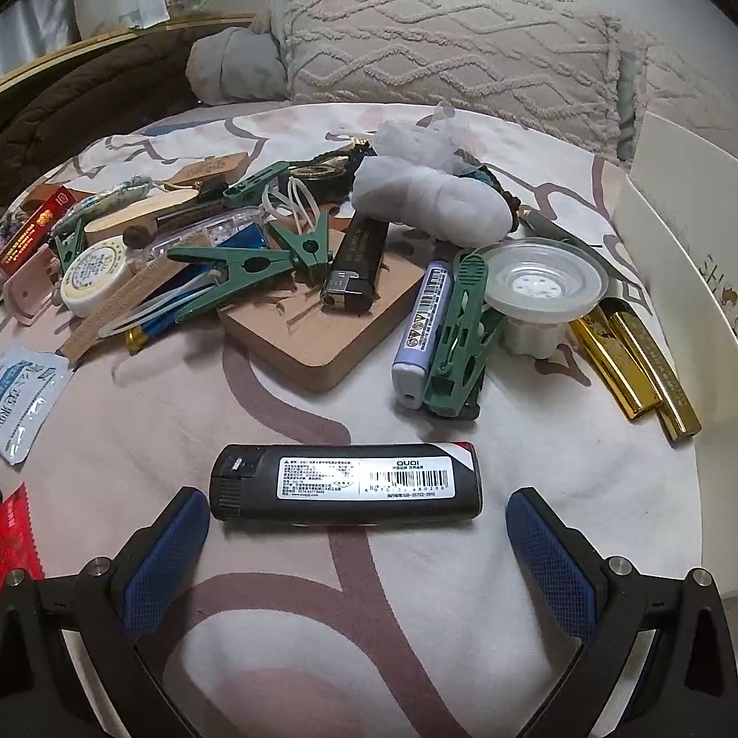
(1) Grasp planning: width of the black lighter?
Solution: 0.022m
(2) Could you estimate how far the black lighter is from the camera?
Solution: 0.093m
